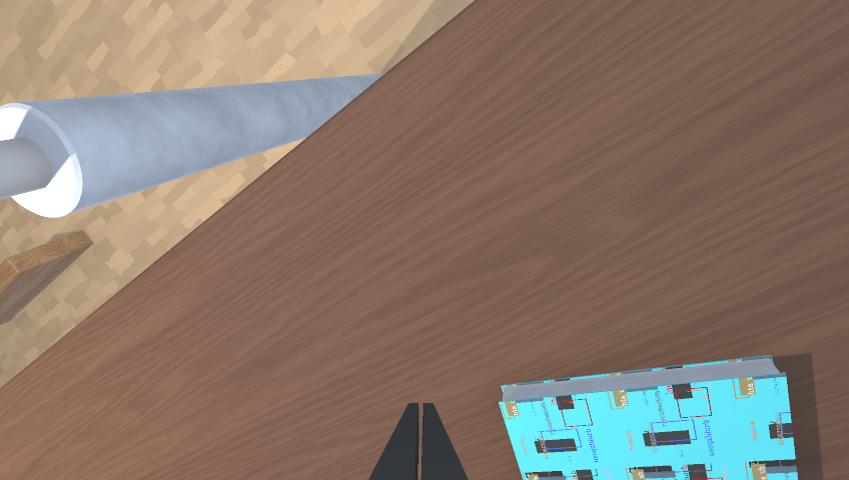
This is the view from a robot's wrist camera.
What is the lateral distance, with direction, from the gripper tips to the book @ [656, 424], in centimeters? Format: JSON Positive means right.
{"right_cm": 15.3}
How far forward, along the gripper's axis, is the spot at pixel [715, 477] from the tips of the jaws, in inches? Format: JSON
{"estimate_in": 6.2}
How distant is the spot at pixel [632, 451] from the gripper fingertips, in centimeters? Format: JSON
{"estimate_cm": 27.6}
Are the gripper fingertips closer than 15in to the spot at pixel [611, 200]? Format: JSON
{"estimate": true}
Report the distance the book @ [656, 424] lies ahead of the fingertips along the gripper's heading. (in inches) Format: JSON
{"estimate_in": 6.5}
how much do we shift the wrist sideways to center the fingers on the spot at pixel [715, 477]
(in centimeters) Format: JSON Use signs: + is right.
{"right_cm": 19.4}
